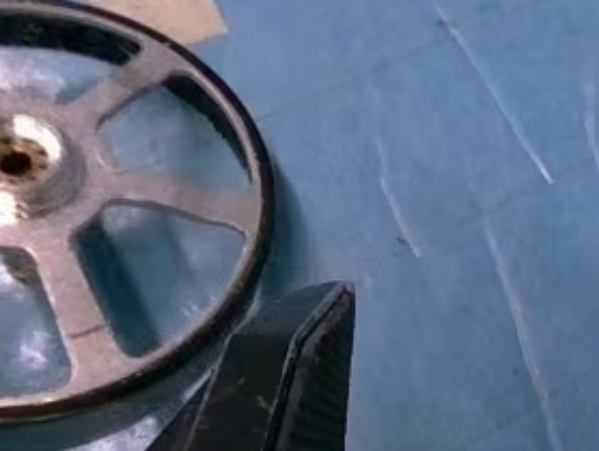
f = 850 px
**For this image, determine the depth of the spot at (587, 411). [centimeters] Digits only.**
15.6

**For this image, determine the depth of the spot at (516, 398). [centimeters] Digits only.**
15.8

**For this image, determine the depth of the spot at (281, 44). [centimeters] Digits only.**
19.7

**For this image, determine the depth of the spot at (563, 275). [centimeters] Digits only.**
17.1

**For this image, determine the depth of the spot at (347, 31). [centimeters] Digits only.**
20.0

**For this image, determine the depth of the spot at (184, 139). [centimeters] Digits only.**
18.3

